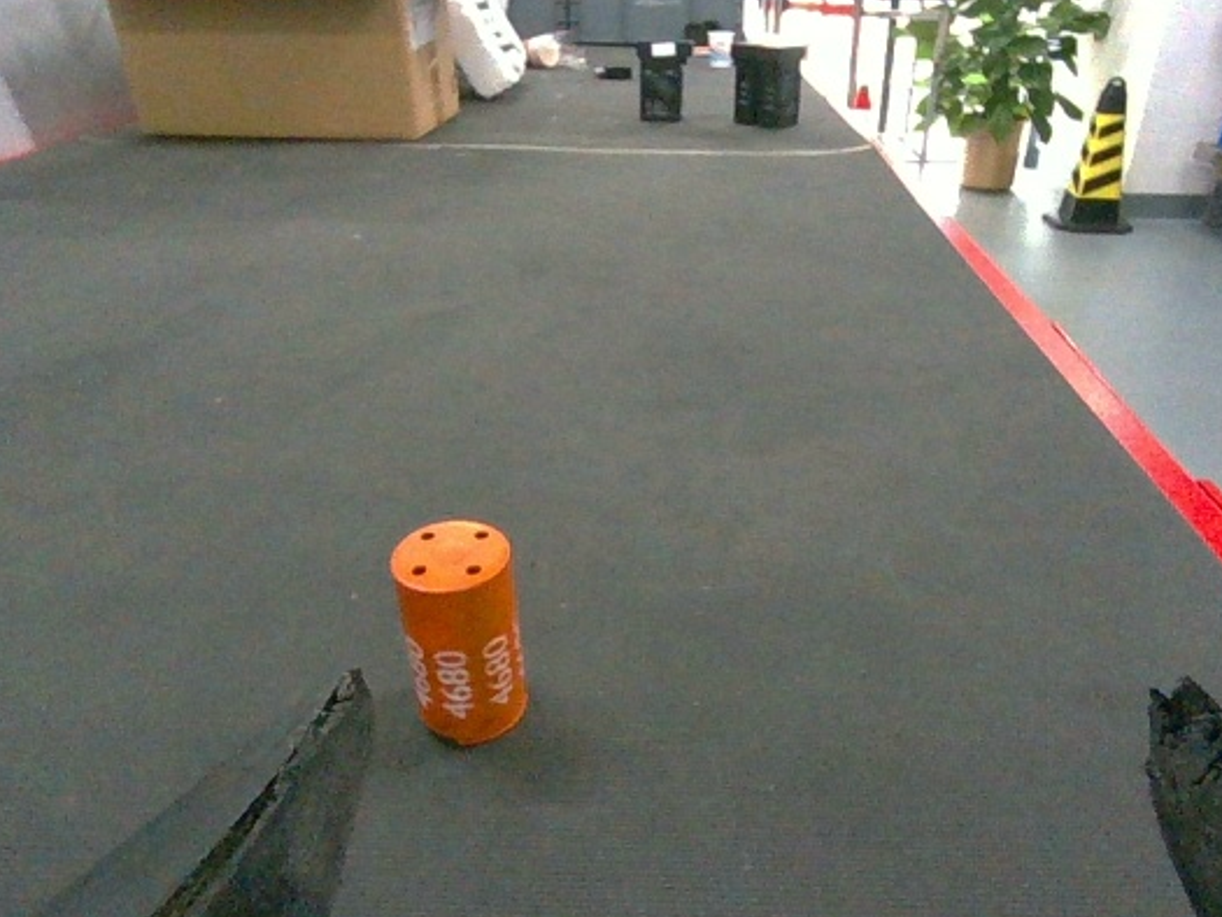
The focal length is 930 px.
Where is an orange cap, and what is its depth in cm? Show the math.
Pixel: (459, 631)
Opposite edges: (443, 523), (488, 742)
Apparent size = √((488 - 443)² + (742 - 523)²) = 224 px
Actual size ≈ 9.0 cm
Depth = focal length × actual size / apparent size = 930 × 9.0 / 224 = 37.4 cm
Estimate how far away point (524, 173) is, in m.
1.30
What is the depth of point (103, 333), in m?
0.76
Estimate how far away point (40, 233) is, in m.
1.02
